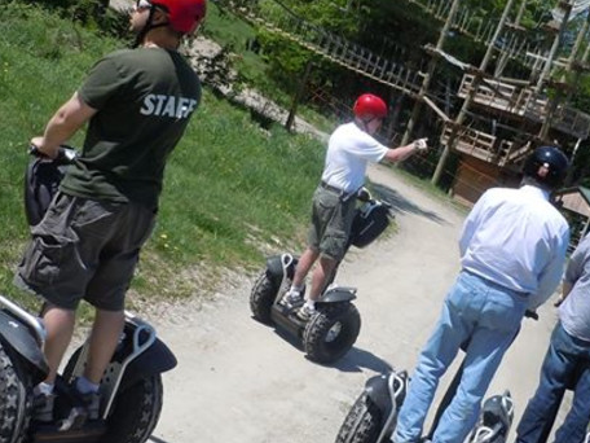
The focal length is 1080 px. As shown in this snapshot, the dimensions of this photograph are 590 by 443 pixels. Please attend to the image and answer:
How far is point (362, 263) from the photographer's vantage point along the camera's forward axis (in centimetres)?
1500

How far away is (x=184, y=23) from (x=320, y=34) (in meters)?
25.4

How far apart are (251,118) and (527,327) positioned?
9564 mm

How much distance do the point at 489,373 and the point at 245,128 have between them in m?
15.5

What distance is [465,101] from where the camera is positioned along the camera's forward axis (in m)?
42.2

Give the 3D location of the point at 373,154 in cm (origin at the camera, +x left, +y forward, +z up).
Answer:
(-62, 854, 53)

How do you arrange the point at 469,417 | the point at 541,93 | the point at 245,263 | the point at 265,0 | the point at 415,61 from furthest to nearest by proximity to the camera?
1. the point at 415,61
2. the point at 541,93
3. the point at 265,0
4. the point at 245,263
5. the point at 469,417

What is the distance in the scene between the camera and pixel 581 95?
183 ft

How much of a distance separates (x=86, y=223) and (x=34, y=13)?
53.5ft

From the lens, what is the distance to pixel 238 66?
84.2 ft

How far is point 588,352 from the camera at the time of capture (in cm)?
709

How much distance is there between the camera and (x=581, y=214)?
42.8m

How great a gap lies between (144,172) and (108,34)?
18.9 meters

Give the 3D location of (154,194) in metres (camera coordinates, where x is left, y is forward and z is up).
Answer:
(0.65, 5.04, 0.12)

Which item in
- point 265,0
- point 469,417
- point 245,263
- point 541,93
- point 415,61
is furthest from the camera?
point 415,61

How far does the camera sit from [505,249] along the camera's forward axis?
615 cm

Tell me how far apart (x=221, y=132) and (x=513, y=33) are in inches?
1011

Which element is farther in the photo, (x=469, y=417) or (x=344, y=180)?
(x=344, y=180)

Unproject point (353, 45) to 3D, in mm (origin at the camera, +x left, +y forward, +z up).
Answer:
(-1749, 31944, 5212)

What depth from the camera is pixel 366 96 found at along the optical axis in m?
8.68

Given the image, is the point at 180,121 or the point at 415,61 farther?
the point at 415,61

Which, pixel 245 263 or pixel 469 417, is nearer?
pixel 469 417

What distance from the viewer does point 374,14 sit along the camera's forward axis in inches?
1680
